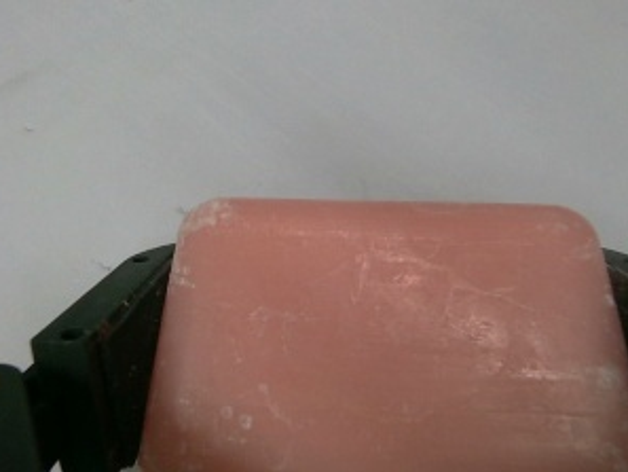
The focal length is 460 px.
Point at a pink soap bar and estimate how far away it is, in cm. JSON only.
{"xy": [394, 365], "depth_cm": 6.7}
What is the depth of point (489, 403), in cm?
6.4
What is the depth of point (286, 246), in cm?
7.6
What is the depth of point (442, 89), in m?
0.131
